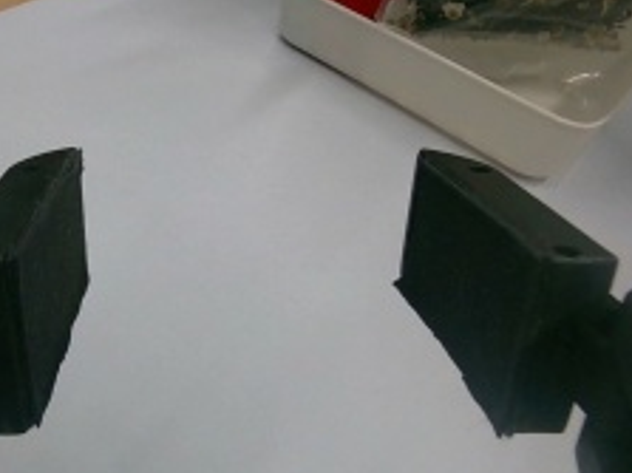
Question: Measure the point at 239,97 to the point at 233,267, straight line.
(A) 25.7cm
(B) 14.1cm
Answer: (B)

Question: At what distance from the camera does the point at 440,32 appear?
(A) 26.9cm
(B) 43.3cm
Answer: (B)

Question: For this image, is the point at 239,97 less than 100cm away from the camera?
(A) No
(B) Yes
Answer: (B)

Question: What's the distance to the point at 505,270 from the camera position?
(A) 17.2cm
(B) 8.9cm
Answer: (B)

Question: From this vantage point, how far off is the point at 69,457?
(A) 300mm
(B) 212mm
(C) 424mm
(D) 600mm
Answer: (B)

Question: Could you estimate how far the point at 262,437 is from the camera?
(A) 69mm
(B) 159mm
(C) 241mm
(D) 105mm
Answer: (C)

